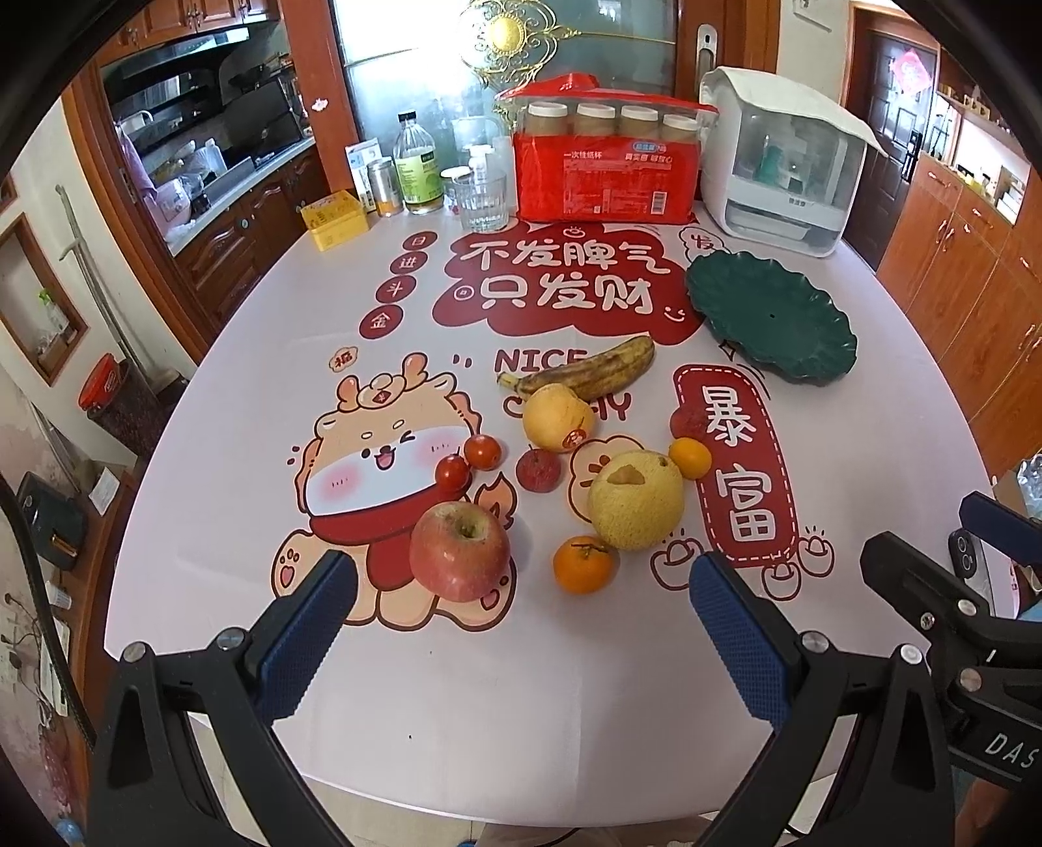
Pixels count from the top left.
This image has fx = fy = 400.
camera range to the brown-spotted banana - 33.5 cm
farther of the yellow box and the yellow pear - the yellow box
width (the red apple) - 6.3 cm
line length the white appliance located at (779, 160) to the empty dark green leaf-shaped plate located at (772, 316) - 29.2 cm
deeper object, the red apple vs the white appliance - the white appliance
